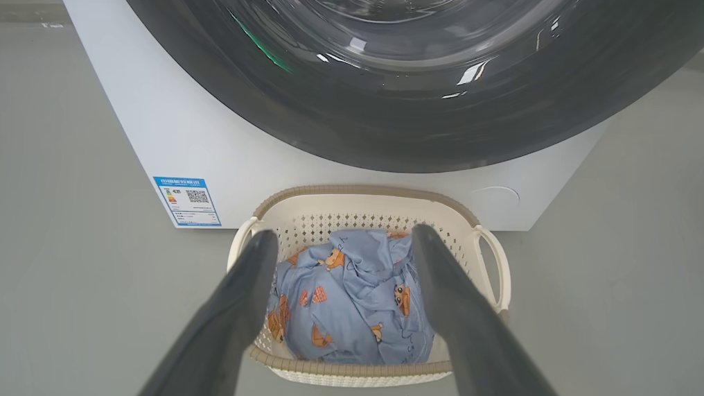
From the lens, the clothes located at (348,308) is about 39.8 centimeters away.
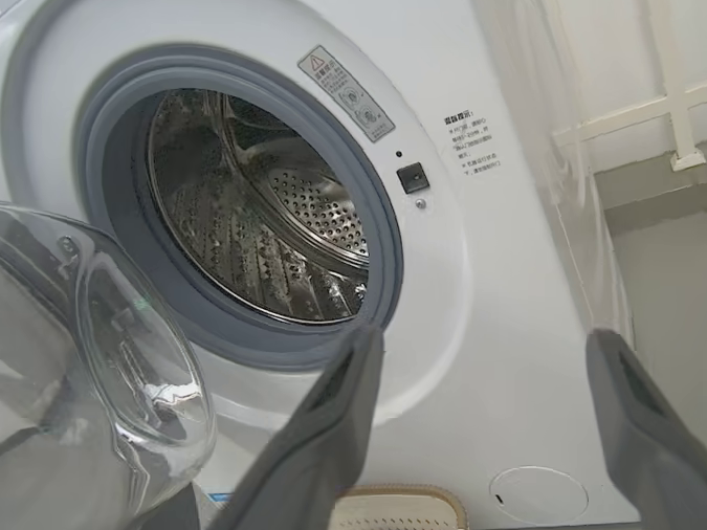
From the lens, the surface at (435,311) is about 44.3 centimeters away.
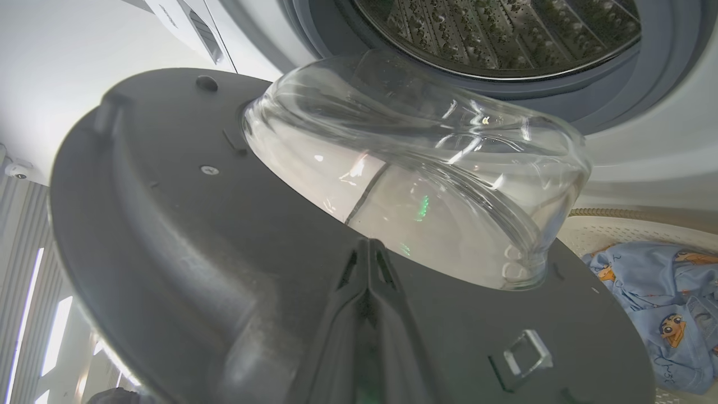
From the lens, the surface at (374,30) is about 34.6 centimeters away.
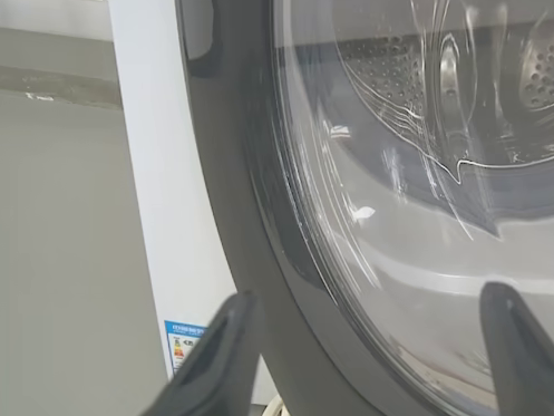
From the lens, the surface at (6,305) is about 76.7 centimeters away.
